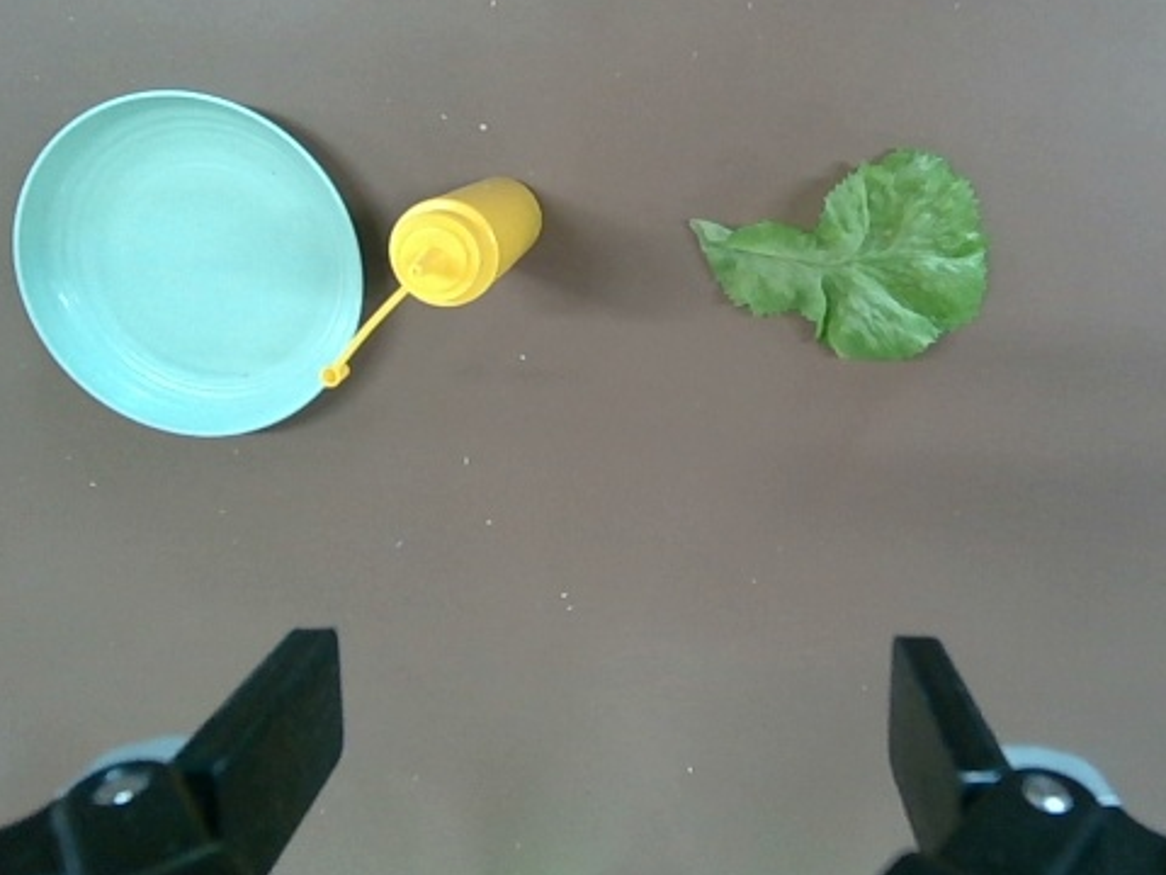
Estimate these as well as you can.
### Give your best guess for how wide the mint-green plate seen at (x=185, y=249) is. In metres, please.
0.20 m

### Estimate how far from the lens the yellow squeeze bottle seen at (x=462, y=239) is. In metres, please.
0.40 m

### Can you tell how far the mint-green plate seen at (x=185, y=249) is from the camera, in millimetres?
545 mm

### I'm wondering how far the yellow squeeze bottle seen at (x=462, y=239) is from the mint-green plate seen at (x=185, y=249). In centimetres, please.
25 cm

